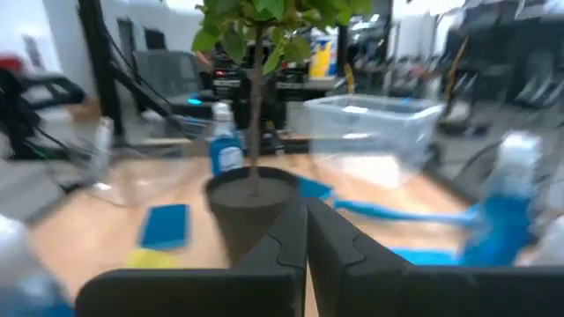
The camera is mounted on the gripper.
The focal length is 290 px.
**Question:** If you packed items into a bag while scanning the picture left to right, would the blue brush at (464, 220) go in after the bottle at (226, 146)?
(A) yes
(B) no
**Answer:** (A)

**Question:** Wedging a spacer between the bottle at (226, 146) and the blue brush at (464, 220), should it be placed just left or right of the blue brush at (464, 220) in the image?
(A) left
(B) right
**Answer:** (A)

**Question:** Using the usual image convention with the origin at the top-left corner, which has a smaller row index: the blue brush at (464, 220) or the bottle at (226, 146)?
(A) the blue brush
(B) the bottle
**Answer:** (B)

